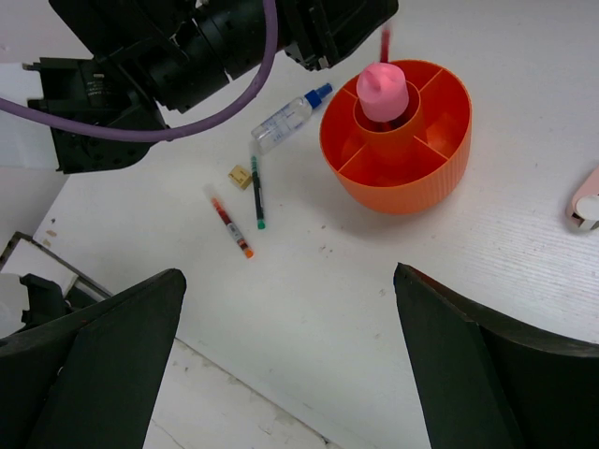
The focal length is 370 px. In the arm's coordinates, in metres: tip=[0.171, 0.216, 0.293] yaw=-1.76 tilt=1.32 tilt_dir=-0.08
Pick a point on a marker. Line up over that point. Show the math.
Marker: at (255, 159)
Where the gripper would land: (398, 347)
Gap right in the image: about -0.170 m
Gap up in the image: about 0.264 m
Image right, in the arm's axes = (cos(yaw), sin(yaw)) = (cos(-1.76), sin(-1.76)) = (-0.188, -0.982)
Image up, in the arm's axes = (-sin(yaw), cos(yaw)) = (0.982, -0.188)
Move = gap right * image right + gap up * image up = -0.170 * (-0.188, -0.982) + 0.264 * (0.982, -0.188) = (0.291, 0.117) m
New position = tip + move = (0.171, 0.216) + (0.291, 0.117) = (0.462, 0.333) m
Length of the move = sqrt(0.291^2 + 0.117^2) = 0.314 m
Already lined up (within 0.02 m)? 0.314 >= 0.02, so no
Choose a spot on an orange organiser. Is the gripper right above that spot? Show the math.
Orange organiser: at (400, 170)
Where the gripper would land: (398, 347)
Gap right in the image: about 0.030 m
Gap up in the image: about 0.174 m
Image right, in the arm's axes = (cos(yaw), sin(yaw)) = (cos(-1.76), sin(-1.76)) = (-0.188, -0.982)
Image up, in the arm's axes = (-sin(yaw), cos(yaw)) = (0.982, -0.188)
Move = gap right * image right + gap up * image up = 0.030 * (-0.188, -0.982) + 0.174 * (0.982, -0.188) = (0.165, -0.062) m
New position = tip + move = (0.171, 0.216) + (0.165, -0.062) = (0.336, 0.154) m
Length of the move = sqrt(0.165^2 + (-0.062)^2) = 0.176 m
Lined up (within 0.02 m)? 0.176 >= 0.02, so no
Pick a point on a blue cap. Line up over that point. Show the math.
Blue cap: at (314, 97)
Where the gripper would land: (398, 347)
Gap right in the image: about -0.069 m
Gap up in the image: about 0.325 m
Image right, in the arm's axes = (cos(yaw), sin(yaw)) = (cos(-1.76), sin(-1.76)) = (-0.188, -0.982)
Image up, in the arm's axes = (-sin(yaw), cos(yaw)) = (0.982, -0.188)
Move = gap right * image right + gap up * image up = -0.069 * (-0.188, -0.982) + 0.325 * (0.982, -0.188) = (0.332, 0.007) m
New position = tip + move = (0.171, 0.216) + (0.332, 0.007) = (0.503, 0.223) m
Length of the move = sqrt(0.332^2 + 0.007^2) = 0.332 m
Already lined up (within 0.02 m)? 0.332 >= 0.02, so no
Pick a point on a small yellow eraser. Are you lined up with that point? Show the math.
Small yellow eraser: at (240, 175)
Where the gripper would land: (398, 347)
Gap right in the image: about -0.189 m
Gap up in the image: about 0.239 m
Image right, in the arm's axes = (cos(yaw), sin(yaw)) = (cos(-1.76), sin(-1.76)) = (-0.188, -0.982)
Image up, in the arm's axes = (-sin(yaw), cos(yaw)) = (0.982, -0.188)
Move = gap right * image right + gap up * image up = -0.189 * (-0.188, -0.982) + 0.239 * (0.982, -0.188) = (0.270, 0.141) m
New position = tip + move = (0.171, 0.216) + (0.270, 0.141) = (0.441, 0.357) m
Length of the move = sqrt(0.270^2 + 0.141^2) = 0.305 m
Lined up (within 0.02 m)? 0.305 >= 0.02, so no
